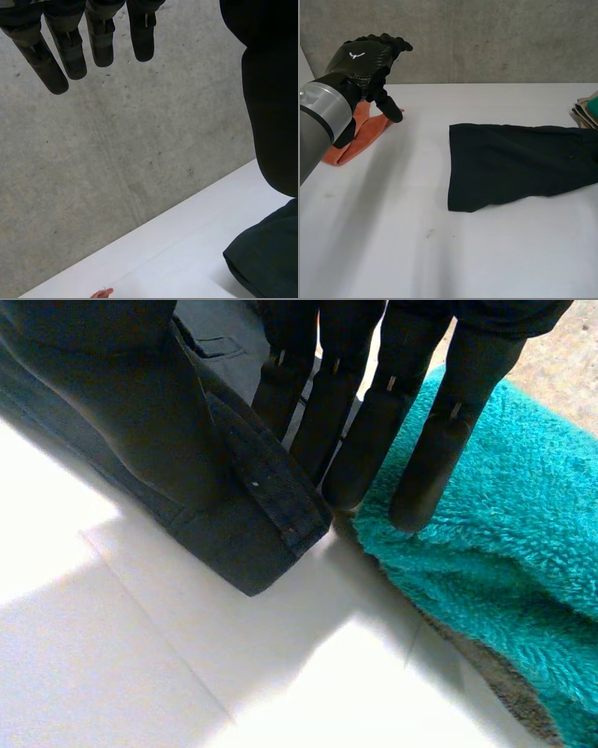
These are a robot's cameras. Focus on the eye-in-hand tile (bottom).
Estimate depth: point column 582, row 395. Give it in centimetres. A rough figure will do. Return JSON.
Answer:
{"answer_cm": 47}
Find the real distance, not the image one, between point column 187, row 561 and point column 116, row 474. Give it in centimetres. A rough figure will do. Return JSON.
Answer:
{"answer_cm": 3}
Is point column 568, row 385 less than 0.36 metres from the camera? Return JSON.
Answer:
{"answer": false}
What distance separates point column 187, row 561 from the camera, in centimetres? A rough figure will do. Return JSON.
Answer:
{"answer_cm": 12}
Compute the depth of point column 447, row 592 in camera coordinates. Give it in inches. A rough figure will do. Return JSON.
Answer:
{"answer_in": 5}
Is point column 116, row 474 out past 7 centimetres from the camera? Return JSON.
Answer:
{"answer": true}
